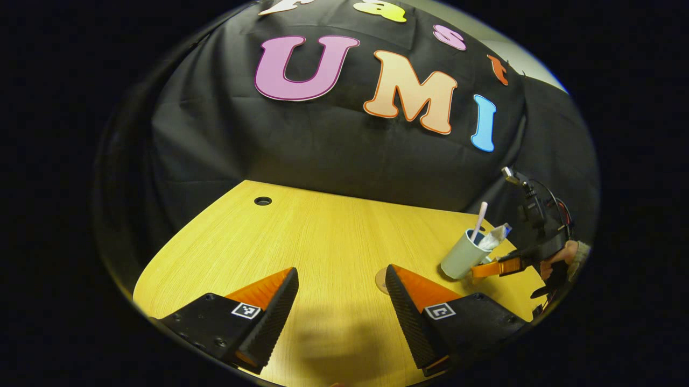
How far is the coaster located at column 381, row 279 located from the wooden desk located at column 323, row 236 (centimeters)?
16.7
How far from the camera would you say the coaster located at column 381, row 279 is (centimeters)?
28.1
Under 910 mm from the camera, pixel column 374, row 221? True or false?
True.
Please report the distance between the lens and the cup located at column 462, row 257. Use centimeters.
26.6
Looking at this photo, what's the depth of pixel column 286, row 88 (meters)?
0.389
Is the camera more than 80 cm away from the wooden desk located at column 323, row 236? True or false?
False.
